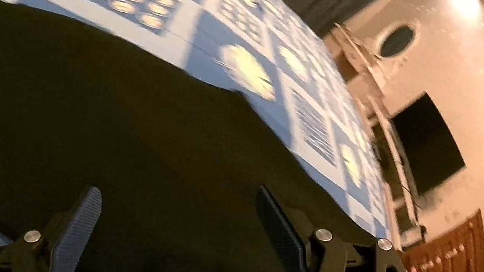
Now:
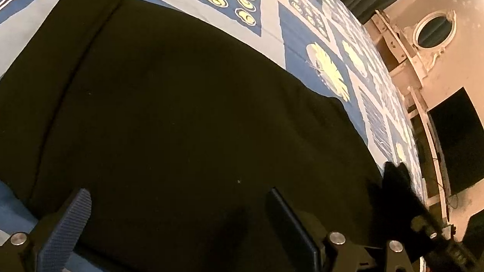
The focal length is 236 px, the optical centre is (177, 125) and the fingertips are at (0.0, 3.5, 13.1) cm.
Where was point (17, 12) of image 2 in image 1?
out of view
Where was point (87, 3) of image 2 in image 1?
out of view
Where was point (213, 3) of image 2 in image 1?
[117, 9]
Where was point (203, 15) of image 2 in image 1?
[100, 20]
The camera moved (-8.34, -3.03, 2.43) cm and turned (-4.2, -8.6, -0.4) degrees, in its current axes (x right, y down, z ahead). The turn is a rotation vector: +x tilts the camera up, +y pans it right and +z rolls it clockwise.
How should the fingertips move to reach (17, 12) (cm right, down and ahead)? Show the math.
Same point in image 1: out of view, so can't triangulate
Depth by eye ≈ 14.4 cm
Right of the camera ≈ -13.2 cm
Down from the camera ≈ -9.3 cm
Offset = (right, down, depth) - fingertips = (-13.2, -9.3, 14.4) - (0.0, 3.5, 13.1) = (-13.2, -12.8, 1.3) cm
Would the fingertips close on that exact spot? no
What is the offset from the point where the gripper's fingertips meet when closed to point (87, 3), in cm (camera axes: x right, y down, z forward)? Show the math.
Same point in image 1: out of view, so can't triangulate
Depth by eye ≈ 14.4 cm
Right of the camera ≈ -6.5 cm
Down from the camera ≈ -8.8 cm
Offset = (right, down, depth) - fingertips = (-6.5, -8.8, 14.4) - (0.0, 3.5, 13.1) = (-6.5, -12.3, 1.3) cm
Would the fingertips close on that exact spot? no
